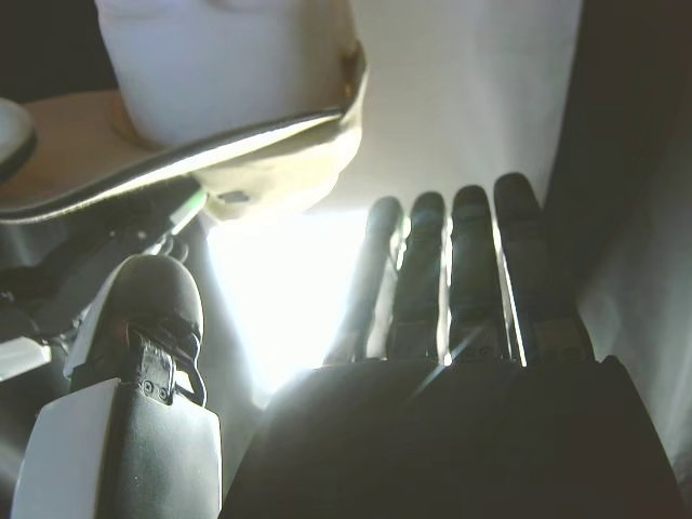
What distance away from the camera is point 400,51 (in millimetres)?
423

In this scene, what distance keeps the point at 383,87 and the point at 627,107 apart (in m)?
0.311

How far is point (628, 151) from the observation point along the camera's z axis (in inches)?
17.15

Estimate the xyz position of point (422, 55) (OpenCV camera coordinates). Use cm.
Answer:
(6.8, -26.1, 42.1)

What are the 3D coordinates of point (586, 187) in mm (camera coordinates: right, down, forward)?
(320, -110, 488)

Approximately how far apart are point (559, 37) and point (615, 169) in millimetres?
192

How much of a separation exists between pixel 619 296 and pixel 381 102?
1.539ft

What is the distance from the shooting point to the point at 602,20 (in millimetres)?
367

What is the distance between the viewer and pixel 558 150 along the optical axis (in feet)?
1.562

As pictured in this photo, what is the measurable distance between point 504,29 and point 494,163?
17.3 cm

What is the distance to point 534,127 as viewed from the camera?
45.8cm

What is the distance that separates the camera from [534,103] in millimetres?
439

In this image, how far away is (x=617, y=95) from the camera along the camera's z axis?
1.337 feet

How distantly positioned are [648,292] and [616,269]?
0.053 metres

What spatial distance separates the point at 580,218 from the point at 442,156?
23.7 cm

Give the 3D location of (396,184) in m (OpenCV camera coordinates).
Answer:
(0.045, -0.125, 0.543)

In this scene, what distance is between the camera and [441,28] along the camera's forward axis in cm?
39.7

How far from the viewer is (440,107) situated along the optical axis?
0.461m
